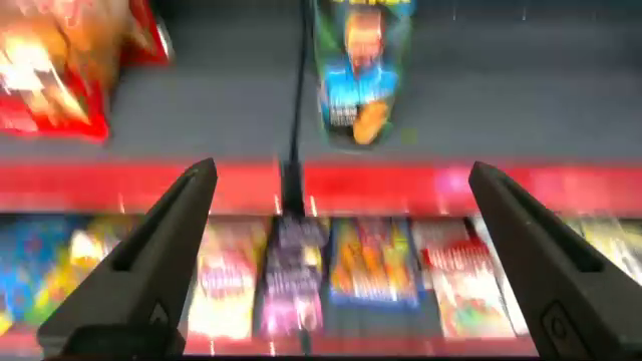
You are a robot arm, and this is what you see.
For the dark can at column 362, row 69 and the red lip at column 402, row 186, which is farther from the camera? The red lip
For the surface at column 607, row 96 and the surface at column 375, row 287, which is farther from the camera? The surface at column 375, row 287
For the surface at column 564, row 193 and the surface at column 414, row 338, which is farther from the camera? The surface at column 414, row 338
